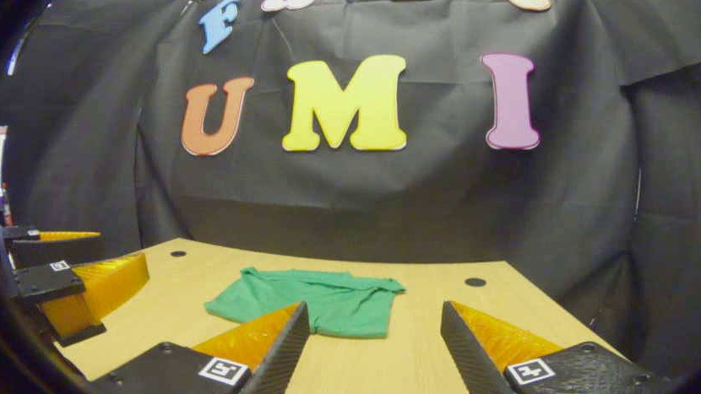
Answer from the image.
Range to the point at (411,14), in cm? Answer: 66.5 centimeters.
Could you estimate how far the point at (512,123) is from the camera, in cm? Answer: Around 57.3 centimeters.
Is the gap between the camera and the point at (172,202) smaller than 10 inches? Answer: No.
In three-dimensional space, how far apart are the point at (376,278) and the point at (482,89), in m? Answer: The distance is about 0.608 meters.
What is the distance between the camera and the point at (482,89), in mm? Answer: 594 millimeters or so.
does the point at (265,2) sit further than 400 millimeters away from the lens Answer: Yes.
